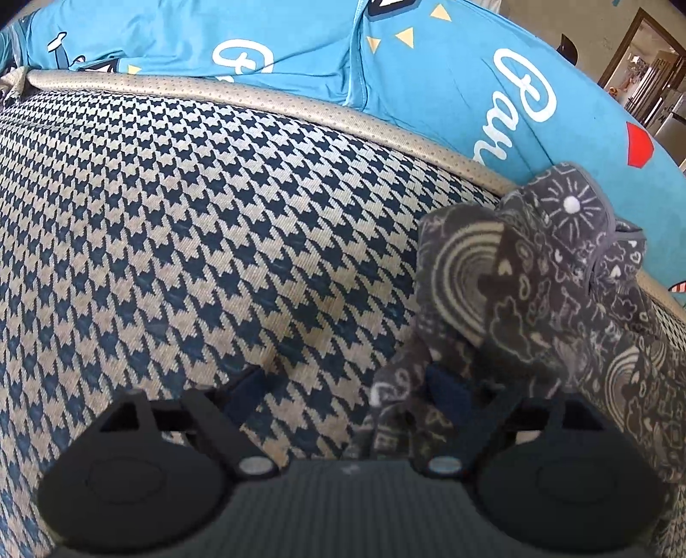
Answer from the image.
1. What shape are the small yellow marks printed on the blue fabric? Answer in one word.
Triangular
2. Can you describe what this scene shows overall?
A black gripper is over a surface covered in dark blue and beige houndstooth fabric with a beige edge. A crumpled grey-brown cloth printed with pale doodles lies on the right. Behind it is bright blue fabric with white lettering, and part of a room shows in the top right corner.
3. What's the depth of the spot at x=182, y=274 in this frame?
approximately 17.2 cm
4. Could you estimate how far the point at x=450, y=77 is from the camera?
approximately 24.9 cm
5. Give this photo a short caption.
Crumpled patterned fabric on houndstooth surface
